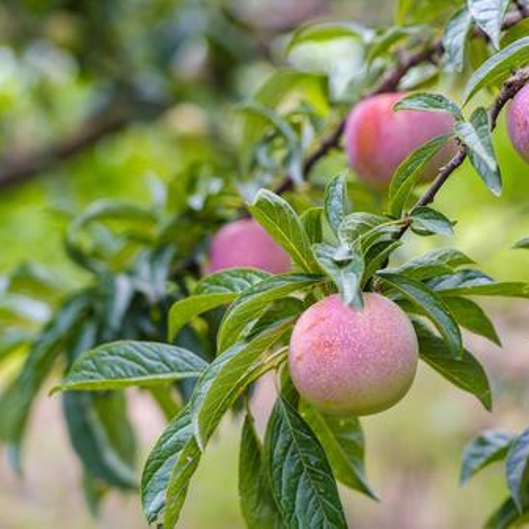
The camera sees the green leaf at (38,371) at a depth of 33 inches.
